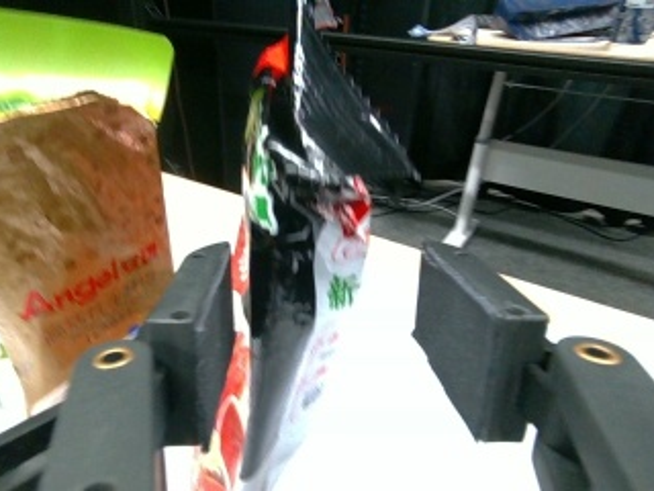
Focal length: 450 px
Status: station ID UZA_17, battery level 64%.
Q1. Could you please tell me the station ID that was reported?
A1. The station ID is UZA_17.

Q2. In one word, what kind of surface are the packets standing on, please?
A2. Table

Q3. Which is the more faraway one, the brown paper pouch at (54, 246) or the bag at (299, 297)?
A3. The brown paper pouch.

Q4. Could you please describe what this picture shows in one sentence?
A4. Two black gripper fingers are on either side of a black, red and white packet standing on a white surface, with a brown packet and something bright green to the left.

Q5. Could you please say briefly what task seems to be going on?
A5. Grasping a packet

